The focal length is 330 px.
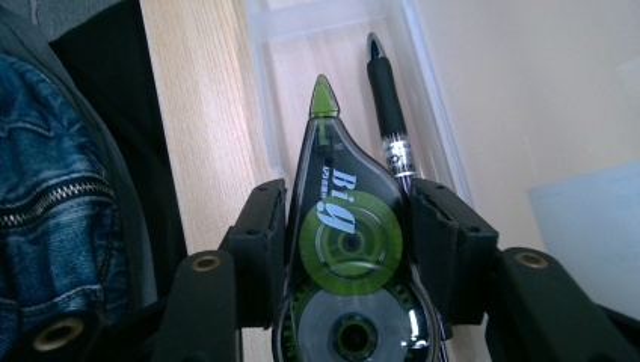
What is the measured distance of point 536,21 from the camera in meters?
0.164

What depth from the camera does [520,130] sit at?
15.3 centimetres

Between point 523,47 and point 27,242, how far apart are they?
269 millimetres

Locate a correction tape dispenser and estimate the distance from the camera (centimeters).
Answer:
[343,249], 8.7 centimeters

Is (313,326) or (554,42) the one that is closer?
(313,326)

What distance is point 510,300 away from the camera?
0.059 metres

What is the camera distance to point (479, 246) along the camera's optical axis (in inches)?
2.64

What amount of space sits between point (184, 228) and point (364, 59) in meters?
0.121

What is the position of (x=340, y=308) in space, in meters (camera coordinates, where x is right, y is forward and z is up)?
(0.005, 0.084, -0.033)

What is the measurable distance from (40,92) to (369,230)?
0.255m

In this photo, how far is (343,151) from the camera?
9.3 centimetres

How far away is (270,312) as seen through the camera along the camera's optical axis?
7.3 cm

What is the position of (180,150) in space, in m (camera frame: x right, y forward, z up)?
(-0.069, 0.161, 0.015)

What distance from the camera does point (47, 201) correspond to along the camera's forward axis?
16.6cm

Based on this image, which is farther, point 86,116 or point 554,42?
point 86,116

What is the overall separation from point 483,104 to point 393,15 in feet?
0.214

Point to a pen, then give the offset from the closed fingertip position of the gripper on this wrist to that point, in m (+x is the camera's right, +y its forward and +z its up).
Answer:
(388,113), offset (0.022, 0.034, 0.036)

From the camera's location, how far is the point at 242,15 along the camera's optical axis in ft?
0.577

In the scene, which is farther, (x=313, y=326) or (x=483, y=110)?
(x=483, y=110)
